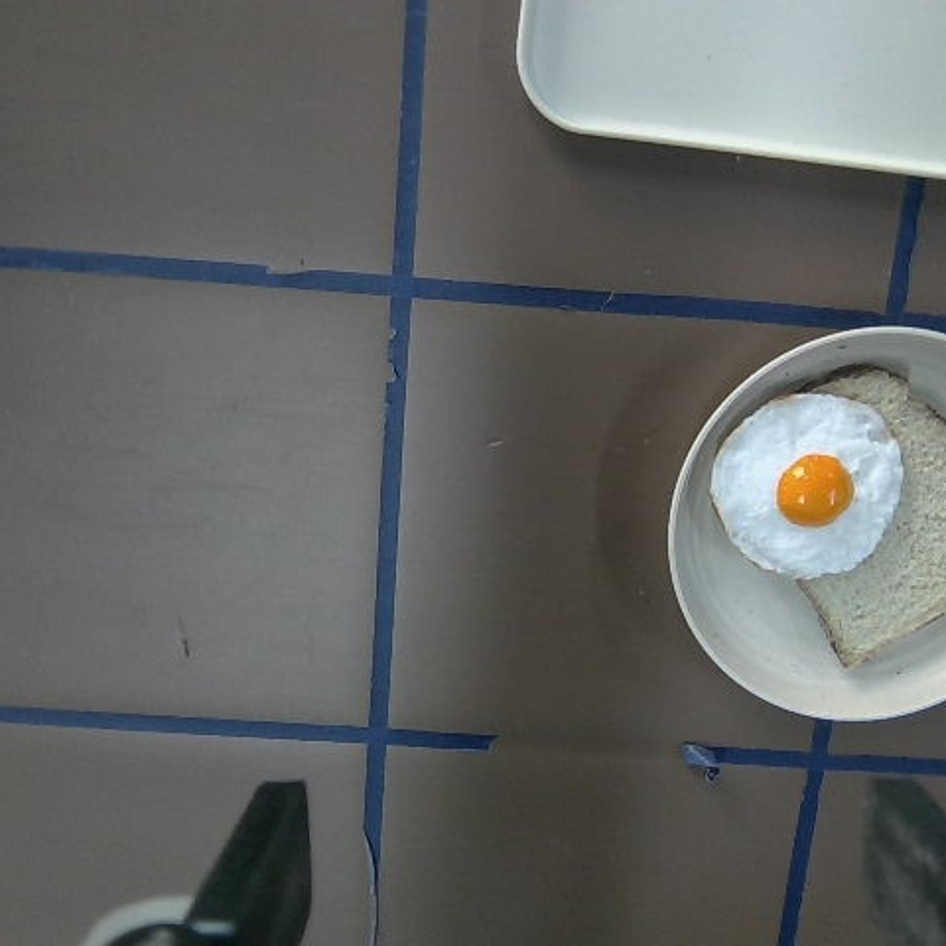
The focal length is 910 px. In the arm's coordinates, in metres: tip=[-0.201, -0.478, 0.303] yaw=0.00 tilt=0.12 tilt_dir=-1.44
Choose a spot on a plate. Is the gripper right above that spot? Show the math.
Plate: at (753, 621)
Going straight down, the gripper lands at: (522, 456)
Gap right in the image: about 0.119 m
Gap up in the image: about -0.088 m
Image right, in the arm's axes = (cos(yaw), sin(yaw)) = (cos(0.00), sin(0.00)) = (1.000, 0.000)
Image up, in the arm's axes = (-sin(yaw), cos(yaw)) = (0.000, 1.000)
Move = gap right * image right + gap up * image up = 0.119 * (1.000, 0.000) + (-0.088) * (0.000, 1.000) = (0.119, -0.088) m
New position = tip + move = (-0.201, -0.478) + (0.119, -0.088) = (-0.082, -0.566) m
Distance to move = sqrt(0.119^2 + (-0.088)^2) = 0.148 m
Lined up (within 0.02 m)? 0.148 >= 0.02, so no
